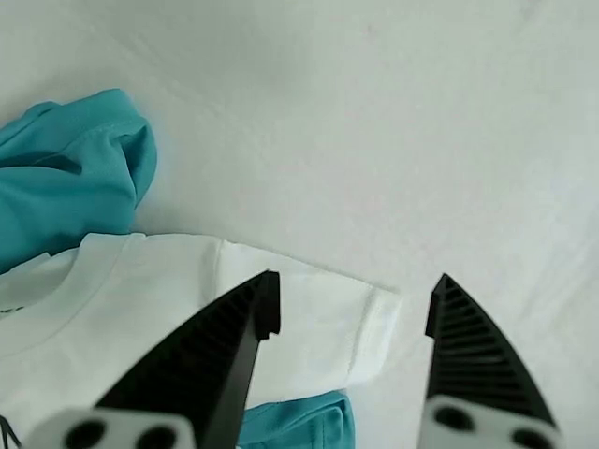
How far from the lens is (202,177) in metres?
0.242

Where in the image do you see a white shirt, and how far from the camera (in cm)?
[141,310], 20.9 cm

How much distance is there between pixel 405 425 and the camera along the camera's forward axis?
243mm

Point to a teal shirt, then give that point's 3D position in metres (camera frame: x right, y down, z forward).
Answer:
(65, 179), at (-0.116, -0.023, 0.210)

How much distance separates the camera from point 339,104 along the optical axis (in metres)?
0.236

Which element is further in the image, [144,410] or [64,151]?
[64,151]

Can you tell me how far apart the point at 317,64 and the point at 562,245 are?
16.8 centimetres

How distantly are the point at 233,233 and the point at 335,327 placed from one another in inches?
3.14

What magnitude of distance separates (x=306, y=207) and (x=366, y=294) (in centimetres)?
6.0

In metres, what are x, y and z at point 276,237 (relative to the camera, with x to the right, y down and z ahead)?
(-0.013, 0.007, 0.241)

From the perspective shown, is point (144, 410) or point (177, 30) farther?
point (177, 30)

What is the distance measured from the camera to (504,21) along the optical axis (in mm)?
229

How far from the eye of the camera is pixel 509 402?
8.0 centimetres

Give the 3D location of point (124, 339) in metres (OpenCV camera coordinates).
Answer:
(-0.084, 0.055, 0.204)

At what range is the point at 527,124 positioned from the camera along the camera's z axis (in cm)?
23.1

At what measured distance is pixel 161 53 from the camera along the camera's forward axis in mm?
240

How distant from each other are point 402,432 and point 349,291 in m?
0.087

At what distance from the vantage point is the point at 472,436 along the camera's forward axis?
71 mm

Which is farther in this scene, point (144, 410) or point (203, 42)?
point (203, 42)
